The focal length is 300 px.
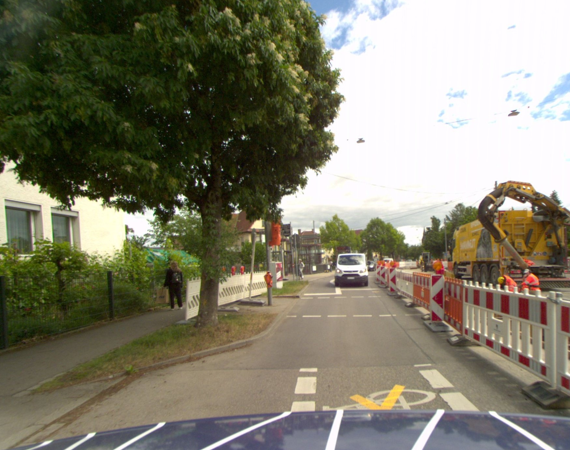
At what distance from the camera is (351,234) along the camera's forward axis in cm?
6029

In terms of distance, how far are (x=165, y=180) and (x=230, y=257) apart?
58.6 ft

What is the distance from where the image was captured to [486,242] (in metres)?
13.5

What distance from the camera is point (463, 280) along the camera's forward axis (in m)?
20.1

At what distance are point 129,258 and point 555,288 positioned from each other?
17884mm

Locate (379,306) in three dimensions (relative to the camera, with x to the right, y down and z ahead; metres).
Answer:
(3.51, 2.98, 10.20)

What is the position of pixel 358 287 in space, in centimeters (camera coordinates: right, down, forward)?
(470, 391, 1771)

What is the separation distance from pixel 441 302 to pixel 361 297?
25.5 feet

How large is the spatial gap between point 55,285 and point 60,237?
373 centimetres

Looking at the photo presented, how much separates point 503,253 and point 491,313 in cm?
1026

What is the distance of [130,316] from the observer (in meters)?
9.62

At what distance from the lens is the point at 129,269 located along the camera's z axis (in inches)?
542

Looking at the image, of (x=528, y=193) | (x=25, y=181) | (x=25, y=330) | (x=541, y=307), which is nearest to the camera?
(x=25, y=181)

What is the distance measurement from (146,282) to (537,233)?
16698 mm

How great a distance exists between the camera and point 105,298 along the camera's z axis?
9331 millimetres

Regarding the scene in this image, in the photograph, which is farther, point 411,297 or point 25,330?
point 411,297

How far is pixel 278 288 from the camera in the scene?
15465 millimetres

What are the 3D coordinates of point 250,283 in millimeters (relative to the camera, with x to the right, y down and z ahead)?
(-1090, 2086, 10689)

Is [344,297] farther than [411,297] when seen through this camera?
Yes

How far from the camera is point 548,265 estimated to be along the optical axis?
35.8ft

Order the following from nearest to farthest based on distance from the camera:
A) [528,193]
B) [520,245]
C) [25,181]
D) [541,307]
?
[25,181] → [541,307] → [528,193] → [520,245]

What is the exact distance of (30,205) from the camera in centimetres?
1075

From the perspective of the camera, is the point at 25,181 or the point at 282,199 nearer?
the point at 25,181
